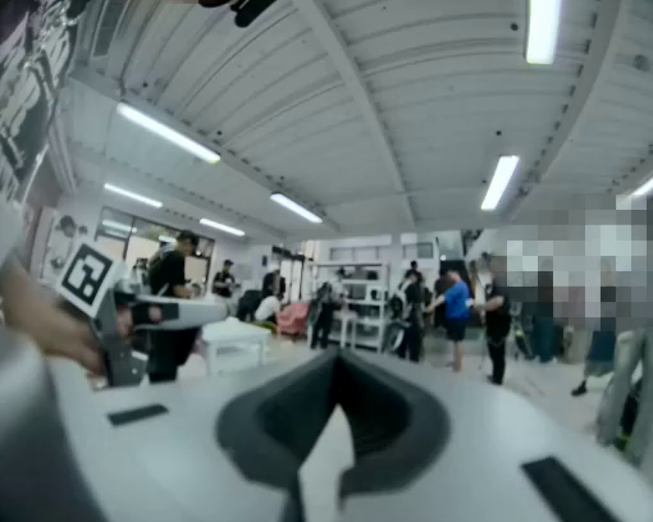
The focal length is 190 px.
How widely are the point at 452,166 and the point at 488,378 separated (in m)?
3.035

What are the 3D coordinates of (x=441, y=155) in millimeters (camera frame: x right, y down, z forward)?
(1418, -1325, 1975)

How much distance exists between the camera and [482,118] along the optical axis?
127.8cm

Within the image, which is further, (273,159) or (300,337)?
(300,337)

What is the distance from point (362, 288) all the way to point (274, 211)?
2755mm

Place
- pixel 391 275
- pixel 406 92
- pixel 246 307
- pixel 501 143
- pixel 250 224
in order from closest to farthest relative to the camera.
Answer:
pixel 406 92 → pixel 501 143 → pixel 246 307 → pixel 391 275 → pixel 250 224

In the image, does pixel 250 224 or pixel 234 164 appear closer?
pixel 234 164

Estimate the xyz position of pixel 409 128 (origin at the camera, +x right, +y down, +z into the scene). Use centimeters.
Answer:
(85.8, -140.8, 167.7)

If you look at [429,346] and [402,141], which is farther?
[429,346]

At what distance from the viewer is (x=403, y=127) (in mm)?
1677

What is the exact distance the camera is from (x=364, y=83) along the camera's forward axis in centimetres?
121.5

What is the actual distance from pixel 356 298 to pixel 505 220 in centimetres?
361.0

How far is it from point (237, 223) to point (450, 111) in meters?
4.842

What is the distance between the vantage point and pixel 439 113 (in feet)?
4.572

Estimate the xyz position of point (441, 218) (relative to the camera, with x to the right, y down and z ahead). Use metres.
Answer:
(2.520, -0.947, 3.760)

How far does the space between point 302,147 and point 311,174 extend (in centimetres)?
60.0

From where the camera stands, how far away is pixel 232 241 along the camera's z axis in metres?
6.409

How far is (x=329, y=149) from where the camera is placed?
2189 millimetres

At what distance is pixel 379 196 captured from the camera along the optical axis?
293.8cm

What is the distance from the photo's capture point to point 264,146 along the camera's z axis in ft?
7.192

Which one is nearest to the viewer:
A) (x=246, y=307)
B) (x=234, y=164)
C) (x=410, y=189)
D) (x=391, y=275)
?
(x=234, y=164)

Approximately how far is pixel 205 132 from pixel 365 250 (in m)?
5.339

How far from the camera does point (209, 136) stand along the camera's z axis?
1.961 metres
